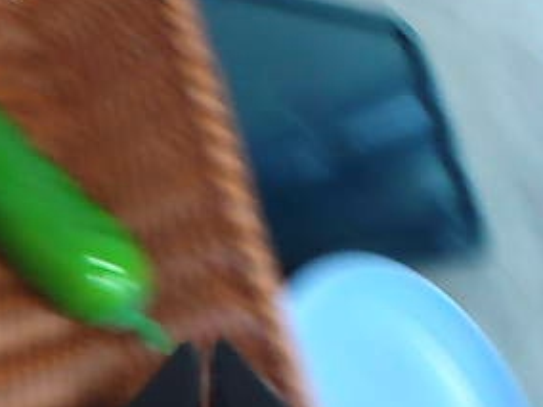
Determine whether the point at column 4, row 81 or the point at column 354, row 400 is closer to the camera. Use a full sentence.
Between the point at column 4, row 81 and the point at column 354, row 400, the one more in the foreground is the point at column 4, row 81.

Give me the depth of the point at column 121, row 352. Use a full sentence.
The point at column 121, row 352 is at a depth of 0.295 metres.

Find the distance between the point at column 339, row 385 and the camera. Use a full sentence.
The scene depth at the point at column 339, row 385 is 0.390 metres.

